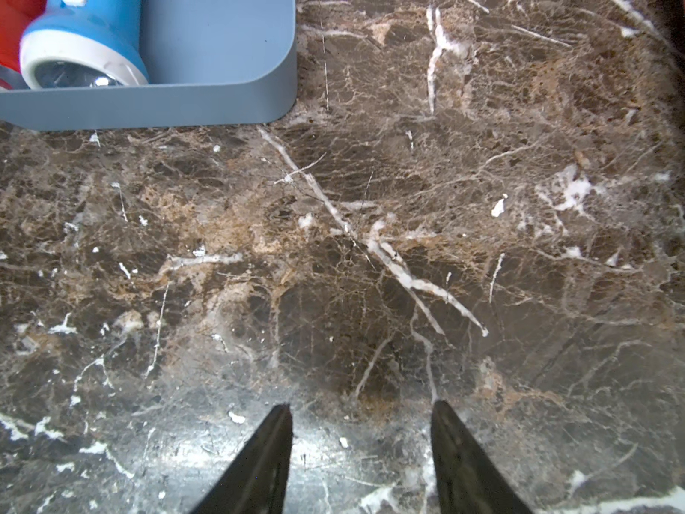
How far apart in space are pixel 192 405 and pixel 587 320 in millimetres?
221

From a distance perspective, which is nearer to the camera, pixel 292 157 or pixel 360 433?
pixel 360 433

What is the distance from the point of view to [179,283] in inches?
6.60

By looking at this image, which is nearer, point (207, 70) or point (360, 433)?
point (360, 433)

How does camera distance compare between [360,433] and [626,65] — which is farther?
[626,65]

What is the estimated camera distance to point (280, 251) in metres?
0.17

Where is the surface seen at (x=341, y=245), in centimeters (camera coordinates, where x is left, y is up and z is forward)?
(0.0, 0.6, 16.6)

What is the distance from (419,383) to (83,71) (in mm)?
231

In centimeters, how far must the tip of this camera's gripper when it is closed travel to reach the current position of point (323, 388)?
6.5

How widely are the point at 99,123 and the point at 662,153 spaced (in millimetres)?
335

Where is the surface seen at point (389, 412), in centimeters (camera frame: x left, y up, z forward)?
(-2.6, -7.7, 15.3)

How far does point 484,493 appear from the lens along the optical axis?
0.06 m

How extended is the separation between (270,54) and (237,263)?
0.12 m

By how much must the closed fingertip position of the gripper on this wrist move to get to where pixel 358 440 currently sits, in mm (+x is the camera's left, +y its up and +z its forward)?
(-2, -40, 56)

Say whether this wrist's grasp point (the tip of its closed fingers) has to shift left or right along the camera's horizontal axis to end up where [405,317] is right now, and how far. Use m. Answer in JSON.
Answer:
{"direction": "right", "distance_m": 0.029}

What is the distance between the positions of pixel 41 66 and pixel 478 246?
0.23 m

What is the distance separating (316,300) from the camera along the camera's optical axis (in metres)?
0.16

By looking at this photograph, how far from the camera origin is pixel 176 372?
16.1 cm

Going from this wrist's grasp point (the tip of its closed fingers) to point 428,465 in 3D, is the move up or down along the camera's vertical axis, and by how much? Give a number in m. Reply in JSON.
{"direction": "down", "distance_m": 0.051}

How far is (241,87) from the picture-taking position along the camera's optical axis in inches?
5.57

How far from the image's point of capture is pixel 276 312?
163 mm

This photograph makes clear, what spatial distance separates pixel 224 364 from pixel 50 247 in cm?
11.8

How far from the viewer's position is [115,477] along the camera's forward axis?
0.16 meters

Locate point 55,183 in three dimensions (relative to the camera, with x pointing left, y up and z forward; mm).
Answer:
(167, 40, 179)

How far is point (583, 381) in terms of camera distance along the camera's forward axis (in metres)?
0.15
